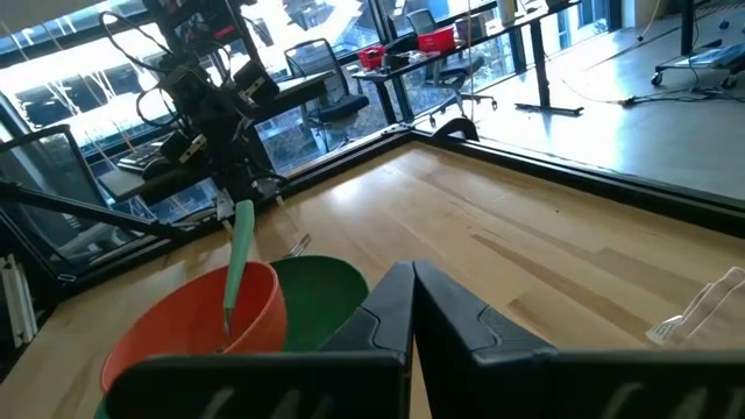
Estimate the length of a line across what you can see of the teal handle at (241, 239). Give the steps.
Actual size ≈ 10.9 cm
Opposite edges: (232, 309), (247, 200)
Size in the image = √((247 - 232)² + (309 - 200)²) = 110 px
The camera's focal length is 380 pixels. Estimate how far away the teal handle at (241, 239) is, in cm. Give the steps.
Distance = focal length × actual size / size in the image = 380 × 10.9 / 110 = 37.7 cm
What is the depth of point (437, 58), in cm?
260.2
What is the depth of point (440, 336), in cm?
7.4
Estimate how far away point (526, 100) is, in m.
3.67
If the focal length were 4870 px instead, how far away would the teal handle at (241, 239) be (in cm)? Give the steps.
Distance = focal length × actual size / size in the image = 4870 × 10.9 / 110 = 482.6 cm
